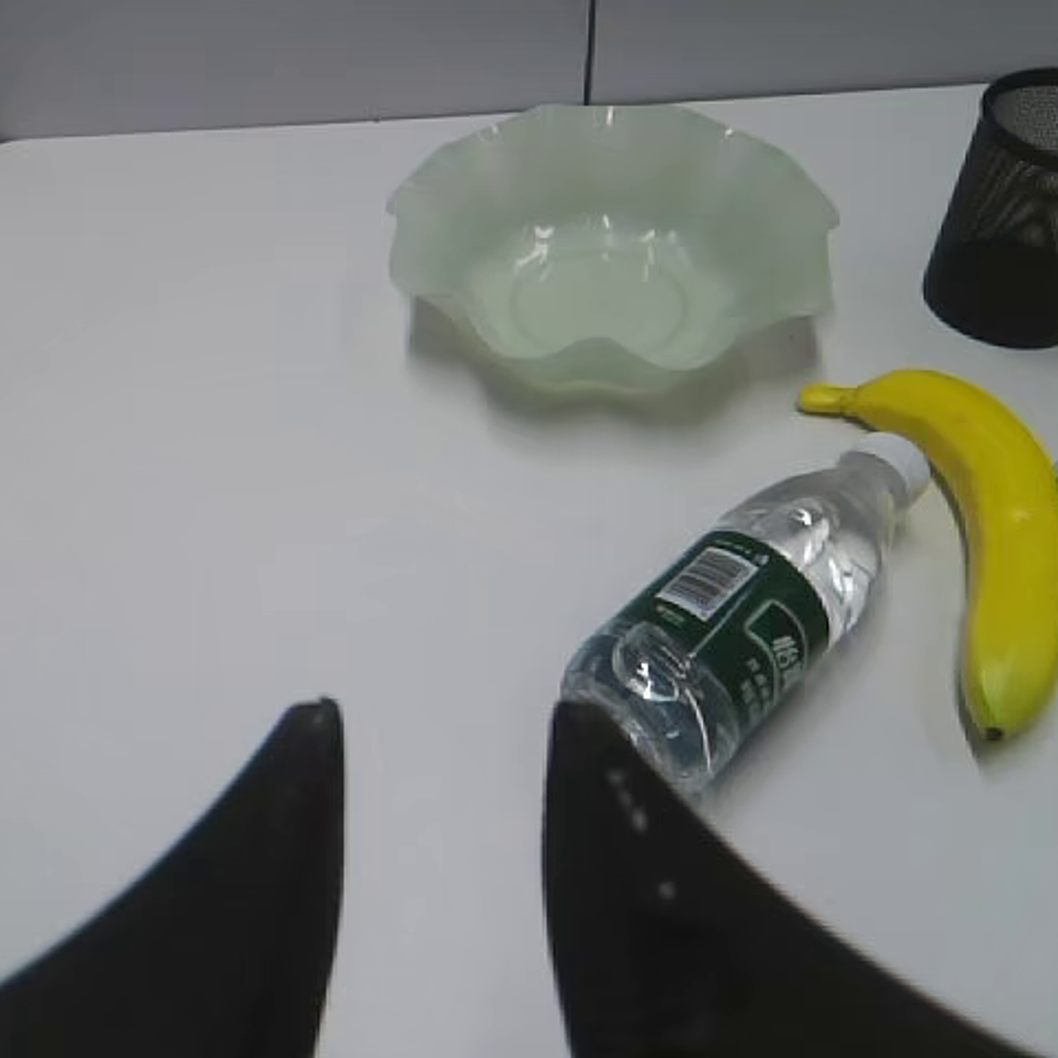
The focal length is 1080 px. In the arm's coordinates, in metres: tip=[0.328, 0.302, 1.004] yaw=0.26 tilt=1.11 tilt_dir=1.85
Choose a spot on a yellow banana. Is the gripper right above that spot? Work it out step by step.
Yellow banana: at (986, 457)
Where the gripper would land: below the image
Gap right in the image ≈ 0.213 m
Gap up in the image ≈ 0.245 m
Image right, in the arm's axes = (cos(yaw), sin(yaw)) = (cos(0.26), sin(0.26)) = (0.966, 0.257)
Image up, in the arm's axes = (-sin(yaw), cos(yaw)) = (-0.257, 0.966)
Move = gap right * image right + gap up * image up = 0.213 * (0.966, 0.257) + 0.245 * (-0.257, 0.966) = (0.143, 0.291) m
New position = tip + move = (0.328, 0.302) + (0.143, 0.291) = (0.471, 0.593) m
Length of the move = sqrt(0.143^2 + 0.291^2) = 0.324 m
Lined up (within 0.02 m)? 0.324 >= 0.02, so no
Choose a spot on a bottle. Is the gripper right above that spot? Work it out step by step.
Bottle: at (697, 660)
Where the gripper would land: below the image
Gap right in the image ≈ 0.080 m
Gap up in the image ≈ 0.139 m
Image right, in the arm's axes = (cos(yaw), sin(yaw)) = (cos(0.26), sin(0.26)) = (0.966, 0.257)
Image up, in the arm's axes = (-sin(yaw), cos(yaw)) = (-0.257, 0.966)
Move = gap right * image right + gap up * image up = 0.080 * (0.966, 0.257) + 0.139 * (-0.257, 0.966) = (0.042, 0.155) m
New position = tip + move = (0.328, 0.302) + (0.042, 0.155) = (0.370, 0.457) m
Length of the move = sqrt(0.042^2 + 0.155^2) = 0.161 m
Lined up (within 0.02 m)? 0.161 >= 0.02, so no
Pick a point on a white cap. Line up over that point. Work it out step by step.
White cap: at (893, 450)
Where the gripper would land: below the image
Gap right in the image ≈ 0.184 m
Gap up in the image ≈ 0.259 m
Image right, in the arm's axes = (cos(yaw), sin(yaw)) = (cos(0.26), sin(0.26)) = (0.966, 0.257)
Image up, in the arm's axes = (-sin(yaw), cos(yaw)) = (-0.257, 0.966)
Move = gap right * image right + gap up * image up = 0.184 * (0.966, 0.257) + 0.259 * (-0.257, 0.966) = (0.111, 0.297) m
New position = tip + move = (0.328, 0.302) + (0.111, 0.297) = (0.439, 0.599) m
Length of the move = sqrt(0.111^2 + 0.297^2) = 0.317 m
Already lined up (within 0.02 m)? 0.317 >= 0.02, so no
